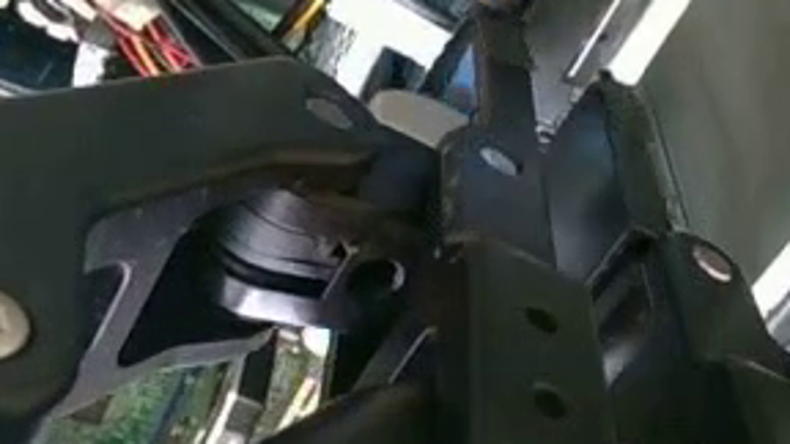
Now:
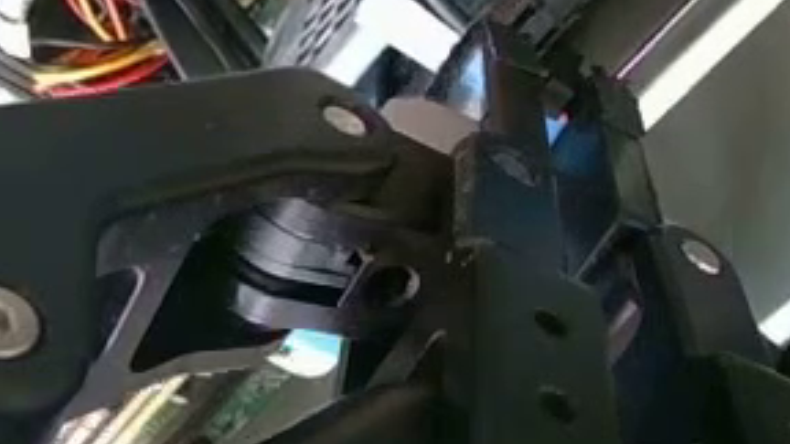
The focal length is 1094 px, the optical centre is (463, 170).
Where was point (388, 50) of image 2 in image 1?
[386, 52]
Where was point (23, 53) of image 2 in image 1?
hidden
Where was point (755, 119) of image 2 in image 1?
[787, 67]
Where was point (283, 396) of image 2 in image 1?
hidden
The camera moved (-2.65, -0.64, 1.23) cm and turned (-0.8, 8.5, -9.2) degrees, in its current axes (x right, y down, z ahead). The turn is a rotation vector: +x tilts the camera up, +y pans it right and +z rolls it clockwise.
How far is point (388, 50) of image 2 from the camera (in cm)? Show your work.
Same point in image 1: (386, 52)
Lens distortion: small
Corrected for the turn = (386, 52) rotated by (0.8, -8.5, 9.2) degrees = (242, 10)
Shift in x = 242 - 388 = -146 px
Pixels from centre = 242 - 463 = -221 px
Depth = (focal length * move right - pixels from centre * move ahead) / shift = (1094 * (-2.65) - (-221) * 1.23) / (-146) = (-2899.1 - (-271.83)) / (-146) = -2627.27 / (-146) = 18.0 cm
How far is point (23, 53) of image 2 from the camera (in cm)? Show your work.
Same point in image 1: hidden, so can't triangulate
Estimated depth ~ 24.7 cm
